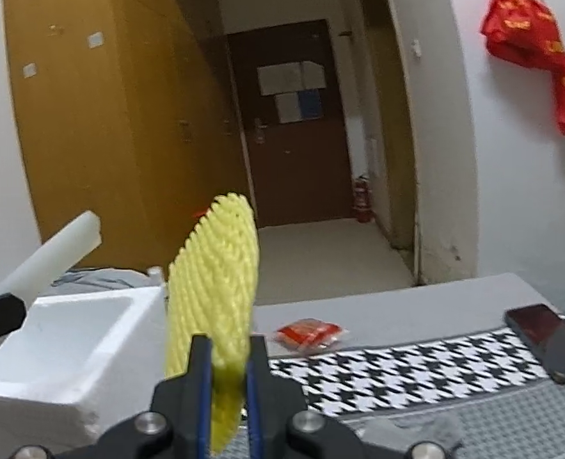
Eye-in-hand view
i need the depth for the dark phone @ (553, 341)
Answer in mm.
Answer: It's about 389 millimeters away.
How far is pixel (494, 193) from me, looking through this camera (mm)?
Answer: It's about 1298 millimeters away.
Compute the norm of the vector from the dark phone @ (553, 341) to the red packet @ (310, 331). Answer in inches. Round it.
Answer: Somewhere around 13 inches.
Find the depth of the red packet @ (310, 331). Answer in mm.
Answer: Its depth is about 499 millimeters.
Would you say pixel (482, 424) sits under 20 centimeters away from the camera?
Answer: No
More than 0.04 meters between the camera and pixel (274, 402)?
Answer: Yes
